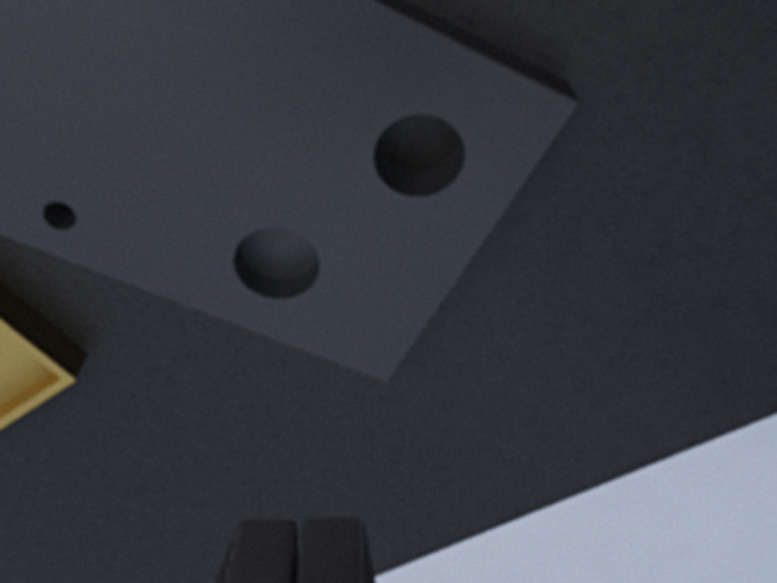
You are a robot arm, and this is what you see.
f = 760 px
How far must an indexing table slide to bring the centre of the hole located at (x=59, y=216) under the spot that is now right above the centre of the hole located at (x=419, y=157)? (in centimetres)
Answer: 9
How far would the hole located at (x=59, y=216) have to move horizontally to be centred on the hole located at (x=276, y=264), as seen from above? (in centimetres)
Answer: 6
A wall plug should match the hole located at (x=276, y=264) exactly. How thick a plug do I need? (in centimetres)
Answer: 2
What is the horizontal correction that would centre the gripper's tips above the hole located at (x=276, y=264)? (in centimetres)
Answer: 2
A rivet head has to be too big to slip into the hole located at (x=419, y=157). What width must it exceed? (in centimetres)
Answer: 2
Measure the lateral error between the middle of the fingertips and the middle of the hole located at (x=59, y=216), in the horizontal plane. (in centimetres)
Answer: 7
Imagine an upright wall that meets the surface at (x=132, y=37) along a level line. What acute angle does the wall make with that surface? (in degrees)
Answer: 90
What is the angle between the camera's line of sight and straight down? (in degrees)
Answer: 36
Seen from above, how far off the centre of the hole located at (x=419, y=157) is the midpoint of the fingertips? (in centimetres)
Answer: 3
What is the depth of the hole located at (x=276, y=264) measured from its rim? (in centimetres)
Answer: 1
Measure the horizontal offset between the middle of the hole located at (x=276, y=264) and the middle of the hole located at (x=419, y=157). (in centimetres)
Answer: 5
